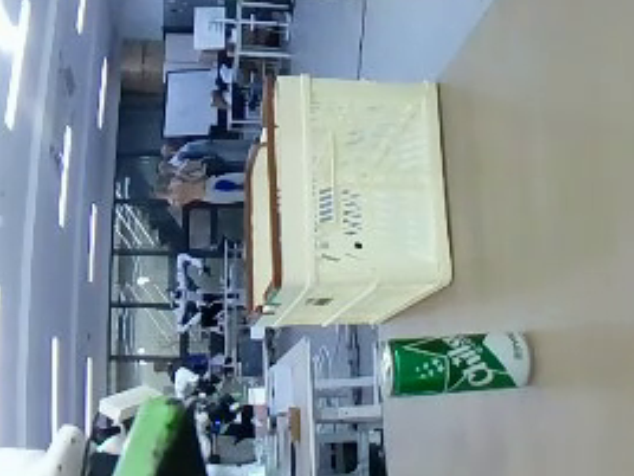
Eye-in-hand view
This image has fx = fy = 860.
Input: What's the distance to the spot at pixel (568, 432) from the camera position? In metres, please. Return JSON.
Output: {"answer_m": 0.668}
Input: Check which of the spot at pixel (526, 451) and the spot at pixel (36, 164) is farther from the camera. Return JSON.
Output: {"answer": "spot at pixel (36, 164)"}
Input: For the spot at pixel (185, 36) and the spot at pixel (578, 157), how much farther from the camera is the first? In metres, please. Return JSON.
Output: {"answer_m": 4.415}
Input: Compare the depth of the spot at pixel (1, 1) and the spot at pixel (348, 136). Which is farther? Return JSON.
Output: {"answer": "spot at pixel (1, 1)"}
